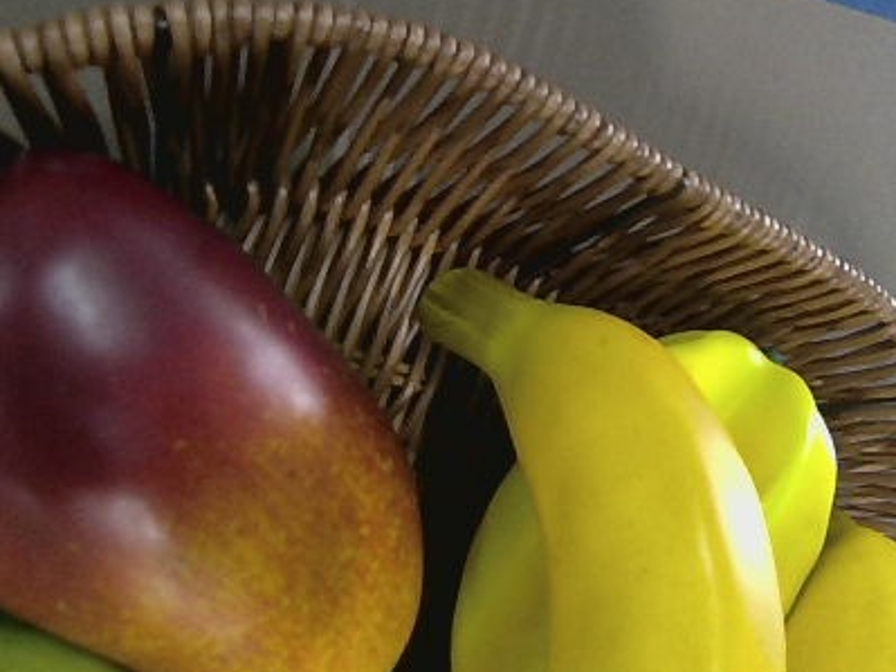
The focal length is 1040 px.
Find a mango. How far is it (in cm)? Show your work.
Pixel: (115, 439)
Edges: (21, 617), (268, 280)
Apparent size = sqrt((268 - 21)^2 + (617 - 280)^2) = 418 px
Actual size: about 6.3 cm
Depth = focal length * actual size / apparent size = 1040 * 6.3 / 418 = 15.7 cm
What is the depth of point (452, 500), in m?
0.240
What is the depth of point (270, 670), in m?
0.172
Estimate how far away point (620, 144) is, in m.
0.200
